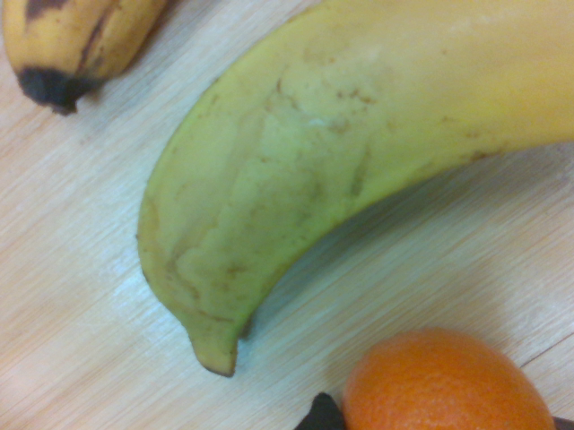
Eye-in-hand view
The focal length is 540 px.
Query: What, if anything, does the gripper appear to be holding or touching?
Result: The round orange citrus fruit.
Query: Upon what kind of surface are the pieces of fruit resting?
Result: The pieces of fruit are resting on a light-coloured surface with a wood grain.
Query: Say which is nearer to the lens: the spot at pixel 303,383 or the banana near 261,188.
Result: It looks like the banana near 261,188 is nearer.
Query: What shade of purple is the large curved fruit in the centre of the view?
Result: It is not purple; it is green and yellow.
